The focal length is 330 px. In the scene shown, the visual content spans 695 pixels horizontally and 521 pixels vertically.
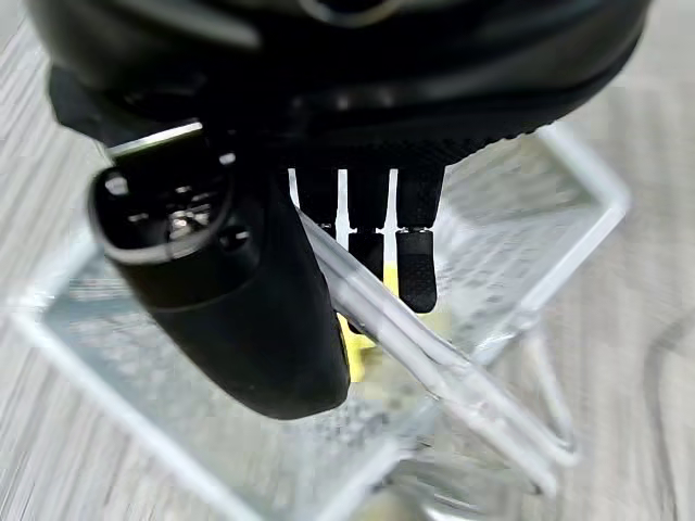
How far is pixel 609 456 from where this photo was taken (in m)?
0.49

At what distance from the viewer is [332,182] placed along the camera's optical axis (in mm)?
117

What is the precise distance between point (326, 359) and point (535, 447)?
10.9 centimetres

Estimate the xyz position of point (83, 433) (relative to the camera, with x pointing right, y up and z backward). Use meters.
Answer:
(-0.512, -0.317, -0.629)

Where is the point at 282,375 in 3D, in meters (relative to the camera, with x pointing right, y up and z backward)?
(-0.015, -0.025, -0.078)

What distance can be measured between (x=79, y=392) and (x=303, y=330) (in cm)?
82.2

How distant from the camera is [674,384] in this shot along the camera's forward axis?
1.661ft

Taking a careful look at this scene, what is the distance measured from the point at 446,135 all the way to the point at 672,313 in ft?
2.35

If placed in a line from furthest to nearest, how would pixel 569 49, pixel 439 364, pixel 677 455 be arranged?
pixel 677 455 → pixel 439 364 → pixel 569 49

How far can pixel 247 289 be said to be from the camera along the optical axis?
62 millimetres

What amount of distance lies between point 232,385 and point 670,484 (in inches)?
27.46

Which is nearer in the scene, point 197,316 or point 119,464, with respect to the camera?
point 197,316

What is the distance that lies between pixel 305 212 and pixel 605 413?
2.046 feet

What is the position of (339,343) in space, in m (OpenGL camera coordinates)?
(-0.002, -0.022, -0.096)

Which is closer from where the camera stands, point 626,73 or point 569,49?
point 569,49

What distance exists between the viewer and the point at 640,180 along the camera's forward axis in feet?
2.04

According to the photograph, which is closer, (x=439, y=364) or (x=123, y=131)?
(x=123, y=131)

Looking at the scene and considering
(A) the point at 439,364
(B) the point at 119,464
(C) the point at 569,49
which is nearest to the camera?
(C) the point at 569,49

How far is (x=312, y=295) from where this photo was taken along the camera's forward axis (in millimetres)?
77

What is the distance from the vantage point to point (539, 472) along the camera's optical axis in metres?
0.14

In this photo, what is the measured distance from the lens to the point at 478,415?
0.12m

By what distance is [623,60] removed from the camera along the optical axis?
0.184 ft
